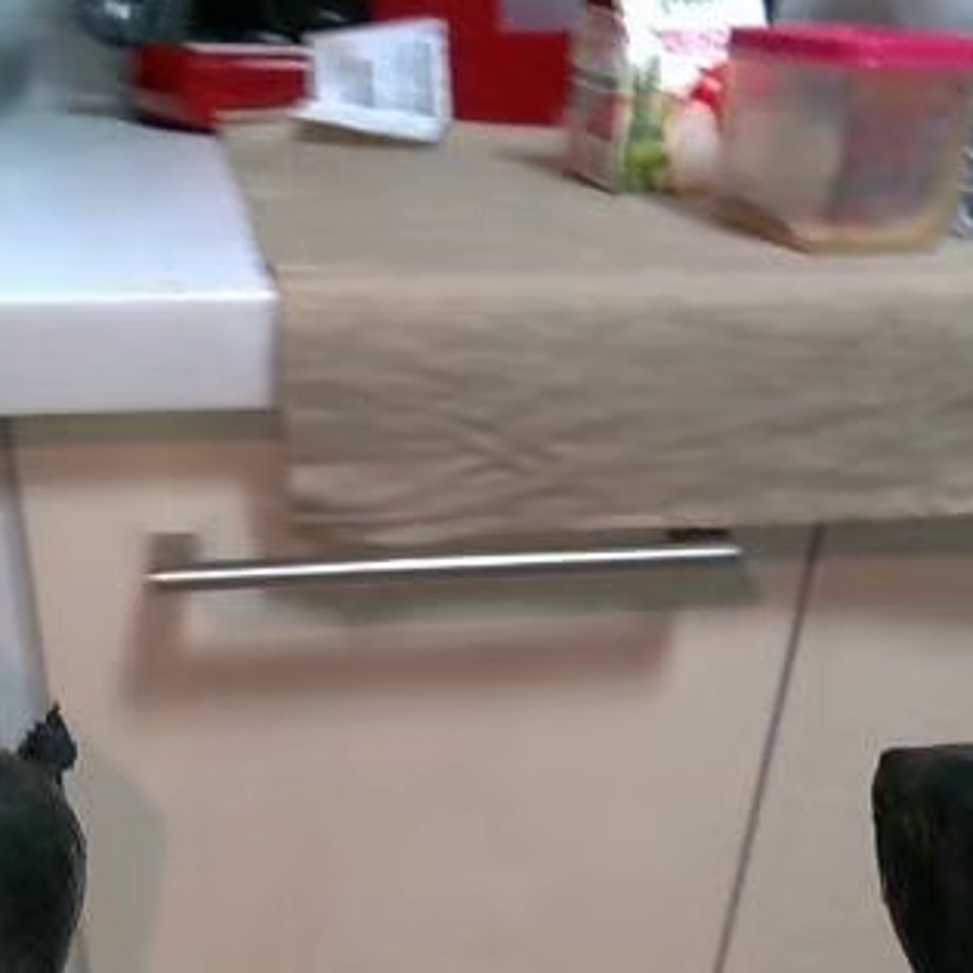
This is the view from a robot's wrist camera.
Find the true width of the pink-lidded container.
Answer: 86 mm
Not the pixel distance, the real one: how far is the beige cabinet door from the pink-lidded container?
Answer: 341 mm
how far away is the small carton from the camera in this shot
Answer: 497 mm
